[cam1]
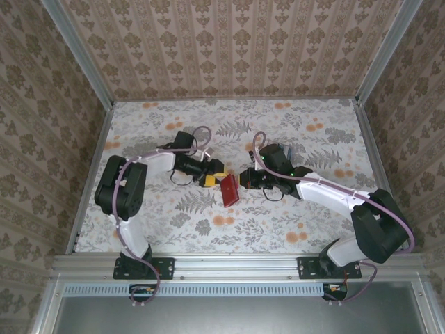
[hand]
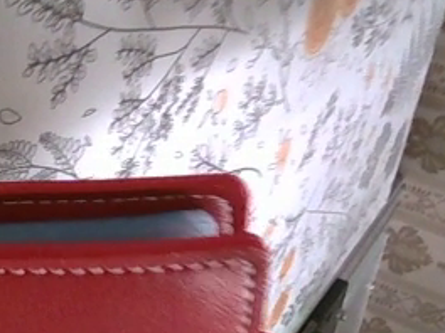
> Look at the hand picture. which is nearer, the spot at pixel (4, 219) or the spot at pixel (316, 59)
the spot at pixel (4, 219)
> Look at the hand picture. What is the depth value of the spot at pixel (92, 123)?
16.9 cm
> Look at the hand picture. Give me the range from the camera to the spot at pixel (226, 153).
25.9 cm
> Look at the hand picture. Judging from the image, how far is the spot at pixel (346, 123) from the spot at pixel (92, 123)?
27.5 cm
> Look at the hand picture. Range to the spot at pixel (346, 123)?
42.1 cm
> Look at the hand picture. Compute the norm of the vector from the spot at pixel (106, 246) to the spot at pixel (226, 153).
16.0 cm
